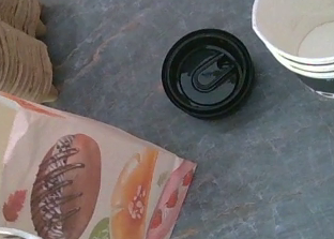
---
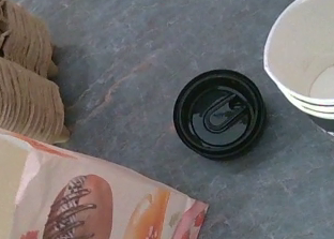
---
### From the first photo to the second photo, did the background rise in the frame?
No.

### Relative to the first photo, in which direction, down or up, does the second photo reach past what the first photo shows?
Up.

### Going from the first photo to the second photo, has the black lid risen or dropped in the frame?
Dropped.

